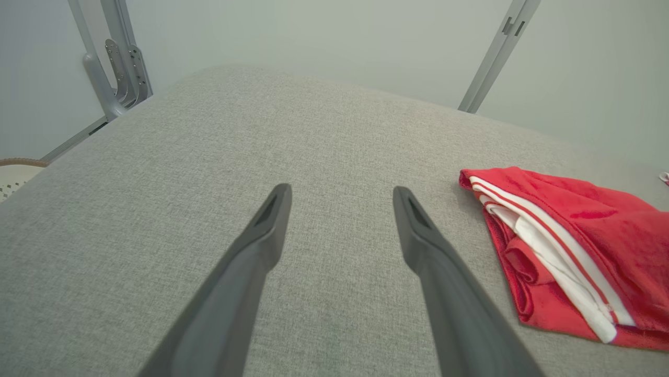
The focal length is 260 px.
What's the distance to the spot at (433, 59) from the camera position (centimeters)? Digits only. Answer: 64.1
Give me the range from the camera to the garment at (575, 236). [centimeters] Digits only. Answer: 18.7
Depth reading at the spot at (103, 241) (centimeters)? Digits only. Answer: 16.7
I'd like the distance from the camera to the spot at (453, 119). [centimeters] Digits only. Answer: 38.5
